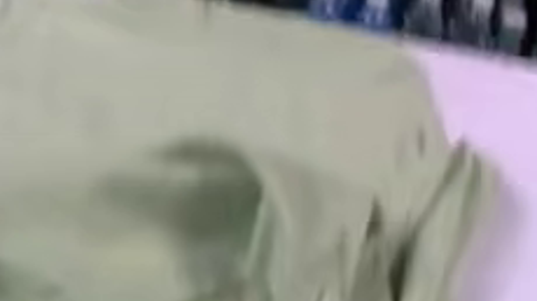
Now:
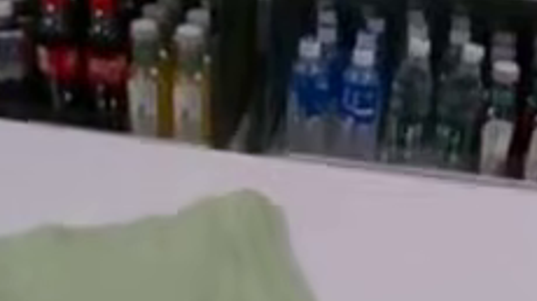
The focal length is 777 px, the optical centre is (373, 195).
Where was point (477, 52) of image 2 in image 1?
[487, 1]
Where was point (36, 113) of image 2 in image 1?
hidden
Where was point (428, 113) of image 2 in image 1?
hidden
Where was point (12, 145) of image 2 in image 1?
out of view
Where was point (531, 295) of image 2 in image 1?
out of view
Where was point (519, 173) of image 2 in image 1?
hidden
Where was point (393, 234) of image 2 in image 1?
[422, 87]
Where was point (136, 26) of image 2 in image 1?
out of view
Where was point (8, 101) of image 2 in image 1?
hidden
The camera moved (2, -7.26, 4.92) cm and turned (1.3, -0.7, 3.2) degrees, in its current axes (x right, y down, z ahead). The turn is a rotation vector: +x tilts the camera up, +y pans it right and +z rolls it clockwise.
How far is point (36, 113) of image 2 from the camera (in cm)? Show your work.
Same point in image 1: hidden, so can't triangulate
Depth ≈ 122.4 cm
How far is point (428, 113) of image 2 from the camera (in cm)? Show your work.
Same point in image 1: hidden, so can't triangulate
Depth ≈ 120.4 cm
